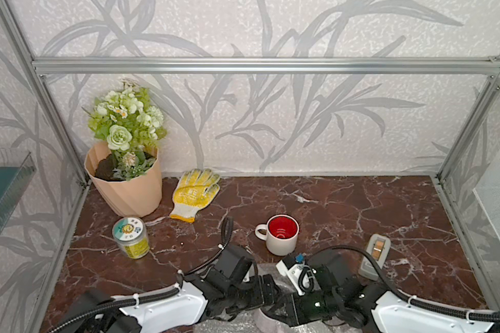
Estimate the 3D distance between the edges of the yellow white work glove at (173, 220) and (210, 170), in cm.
22.2
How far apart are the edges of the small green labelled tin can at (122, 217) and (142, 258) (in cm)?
12.1
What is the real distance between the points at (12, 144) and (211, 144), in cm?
53.2
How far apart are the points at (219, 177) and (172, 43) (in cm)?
43.3
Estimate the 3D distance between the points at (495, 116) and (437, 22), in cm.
32.3
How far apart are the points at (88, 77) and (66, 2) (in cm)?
18.8
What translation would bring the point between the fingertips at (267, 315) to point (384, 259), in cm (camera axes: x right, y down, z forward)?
31.6, -10.2, 16.2
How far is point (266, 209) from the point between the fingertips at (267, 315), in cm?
38.6
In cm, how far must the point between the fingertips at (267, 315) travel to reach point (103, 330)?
41.0
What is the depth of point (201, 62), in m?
0.973
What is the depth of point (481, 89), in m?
1.031
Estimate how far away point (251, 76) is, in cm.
100.8
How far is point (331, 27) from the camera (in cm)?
91.2
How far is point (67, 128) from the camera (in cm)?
110.9
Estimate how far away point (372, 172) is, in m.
1.263
